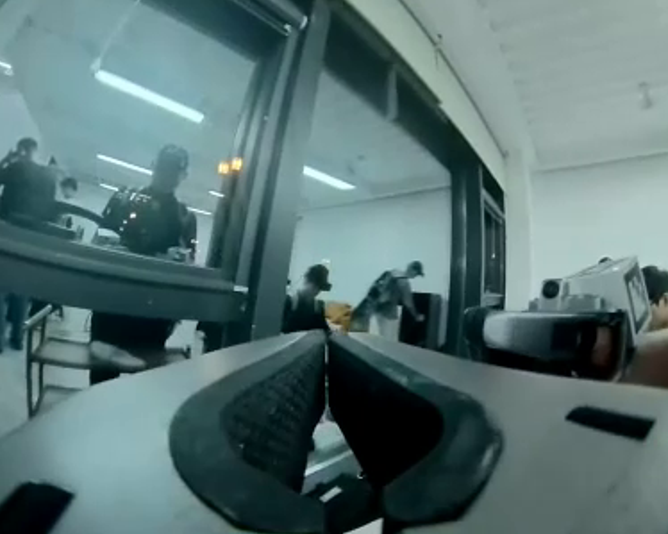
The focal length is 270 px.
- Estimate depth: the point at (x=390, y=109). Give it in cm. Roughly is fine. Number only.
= 134
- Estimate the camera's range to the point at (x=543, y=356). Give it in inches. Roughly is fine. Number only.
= 7
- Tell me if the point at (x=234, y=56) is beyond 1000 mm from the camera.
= no
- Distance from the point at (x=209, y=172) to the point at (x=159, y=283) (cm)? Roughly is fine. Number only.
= 32
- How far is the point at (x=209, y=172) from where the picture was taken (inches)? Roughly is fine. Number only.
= 24
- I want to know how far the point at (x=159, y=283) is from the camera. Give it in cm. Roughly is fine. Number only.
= 45
